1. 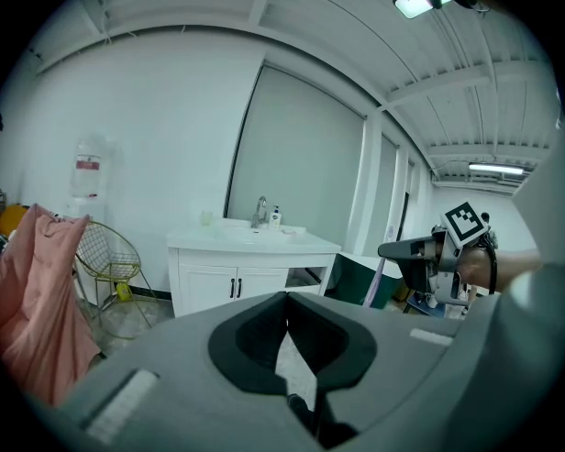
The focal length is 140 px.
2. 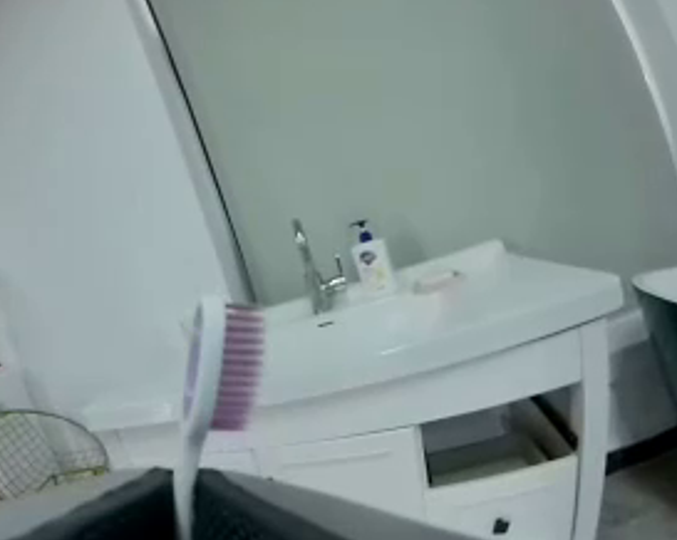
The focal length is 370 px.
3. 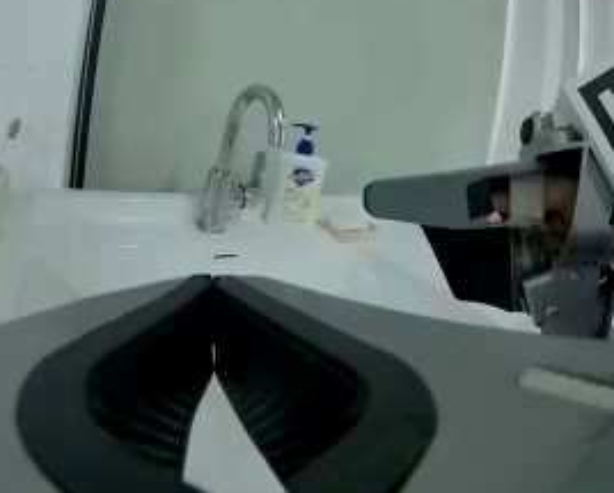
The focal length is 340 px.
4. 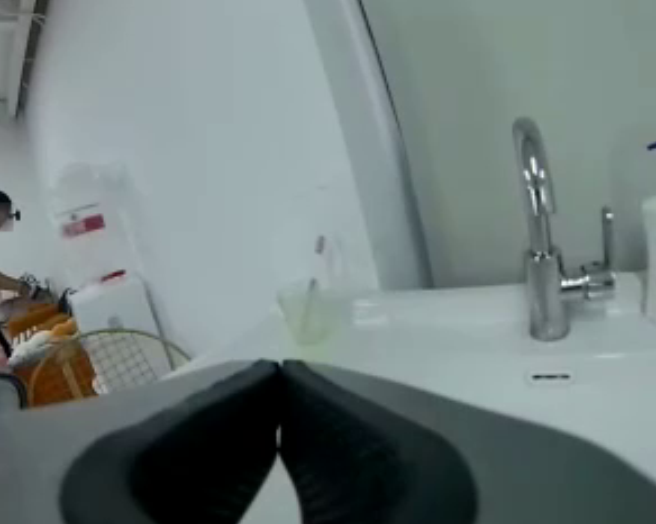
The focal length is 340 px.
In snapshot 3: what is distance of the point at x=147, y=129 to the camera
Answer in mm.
Maybe 632 mm.

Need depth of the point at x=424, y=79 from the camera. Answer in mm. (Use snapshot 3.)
Looks like 1033 mm.

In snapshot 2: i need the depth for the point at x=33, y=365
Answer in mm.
It's about 1131 mm away.

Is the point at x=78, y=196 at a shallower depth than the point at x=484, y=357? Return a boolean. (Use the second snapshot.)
False

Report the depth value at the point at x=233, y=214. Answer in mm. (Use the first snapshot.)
Approximately 1202 mm.

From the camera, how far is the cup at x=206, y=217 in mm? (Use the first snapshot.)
Somewhere near 895 mm.

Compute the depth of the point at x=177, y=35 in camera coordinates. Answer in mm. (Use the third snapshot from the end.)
About 1136 mm.

